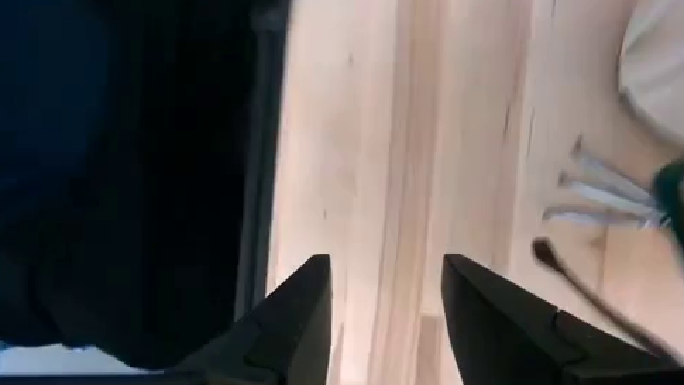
* **point (364, 185) depth from viewpoint:** 27 centimeters
* **point (590, 38) depth from viewpoint:** 23 centimeters
* **point (523, 45) depth from viewpoint:** 24 centimeters
* **point (569, 10) depth from viewpoint:** 24 centimeters
